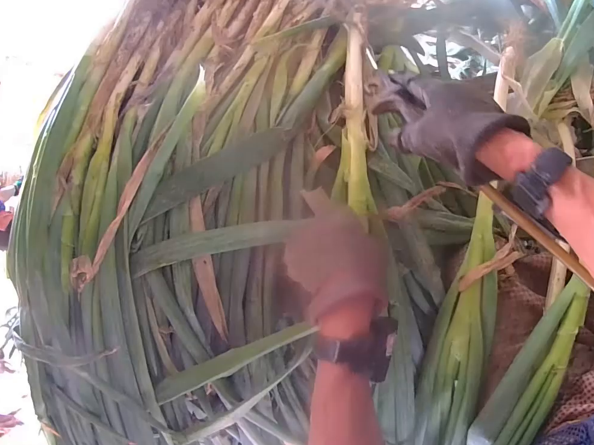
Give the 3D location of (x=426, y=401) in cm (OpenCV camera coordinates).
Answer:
(15.6, 24.0, 42.4)

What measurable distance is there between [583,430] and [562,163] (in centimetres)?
31.1

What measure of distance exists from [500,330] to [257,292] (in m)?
0.30

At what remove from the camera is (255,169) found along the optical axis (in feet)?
1.51

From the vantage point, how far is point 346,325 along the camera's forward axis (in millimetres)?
320

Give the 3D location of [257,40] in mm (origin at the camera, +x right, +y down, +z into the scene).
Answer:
(-69, -251, 474)

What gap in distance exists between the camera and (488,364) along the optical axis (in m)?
0.39

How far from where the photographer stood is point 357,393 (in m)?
0.30

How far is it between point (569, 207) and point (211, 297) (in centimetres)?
39.7

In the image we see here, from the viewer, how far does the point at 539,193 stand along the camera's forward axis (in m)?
0.23

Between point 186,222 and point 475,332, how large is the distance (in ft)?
1.23

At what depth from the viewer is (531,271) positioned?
1.348ft

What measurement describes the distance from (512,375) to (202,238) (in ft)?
1.32

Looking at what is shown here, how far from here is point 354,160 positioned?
43.9 cm

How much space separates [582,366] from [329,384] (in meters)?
0.36

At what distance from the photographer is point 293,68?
50.0 centimetres

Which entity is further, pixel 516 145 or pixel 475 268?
pixel 475 268

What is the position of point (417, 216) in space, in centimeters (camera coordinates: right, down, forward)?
(14.9, -0.7, 43.9)

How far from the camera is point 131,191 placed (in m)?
0.41
